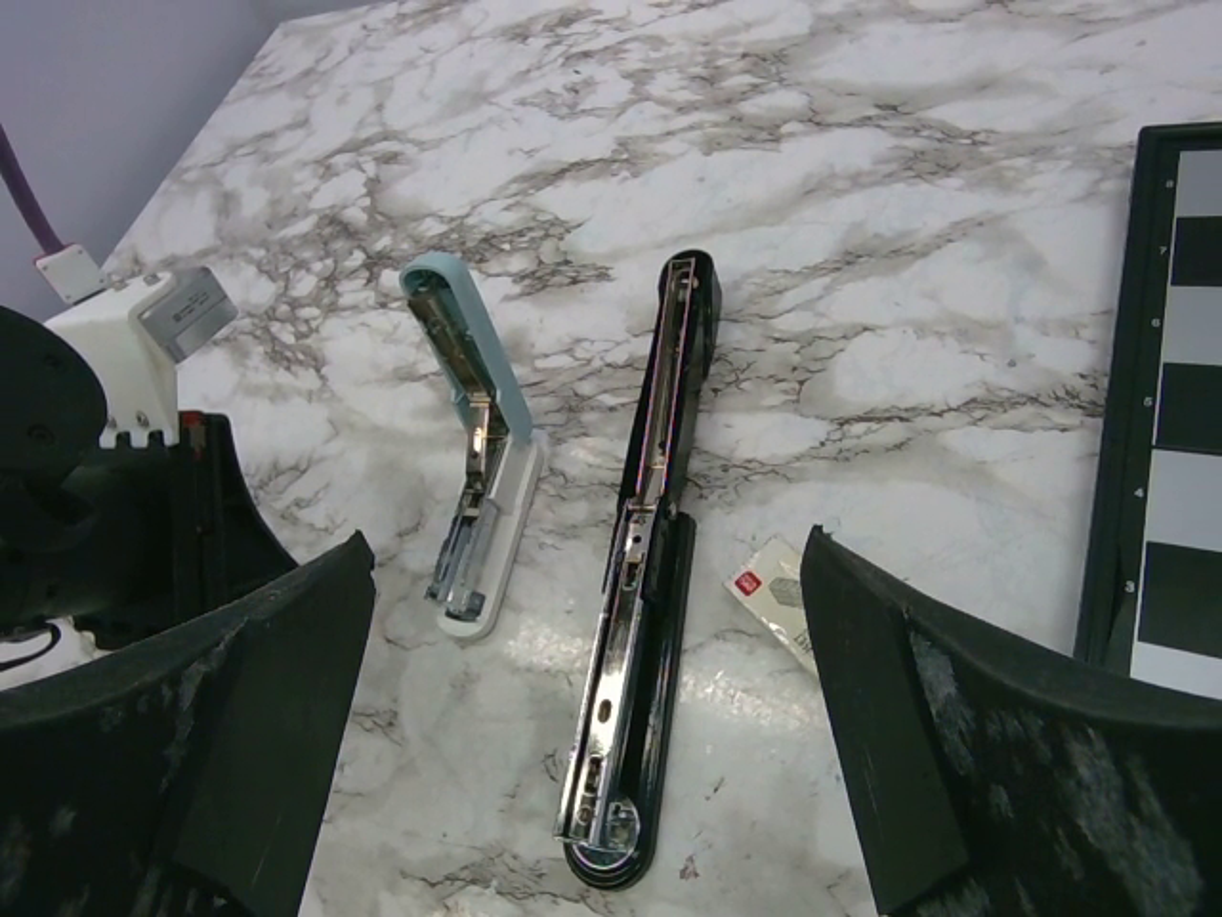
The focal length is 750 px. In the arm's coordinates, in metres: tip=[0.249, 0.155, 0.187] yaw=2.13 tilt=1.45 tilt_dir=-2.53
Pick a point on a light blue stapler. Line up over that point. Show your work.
Light blue stapler: at (468, 583)
Going straight down, the gripper lands at: (769, 739)
Gap right in the picture ≈ -0.125 m
Gap up in the picture ≈ 0.075 m
Picture right, in the arm's axes = (cos(yaw), sin(yaw)) = (cos(2.13), sin(2.13)) = (-0.531, 0.848)
Picture up, in the arm's axes = (-sin(yaw), cos(yaw)) = (-0.848, -0.531)
Move = gap right × picture right + gap up × picture up = -0.125 × (-0.531, 0.848) + 0.075 × (-0.848, -0.531) = (0.003, -0.146) m
New position = tip + move = (0.249, 0.155) + (0.003, -0.146) = (0.252, 0.009) m
Distance to move = √(0.003² + (-0.146)²) = 0.146 m
Already lined up (within 0.02 m)? 0.146 ≥ 0.02, so no
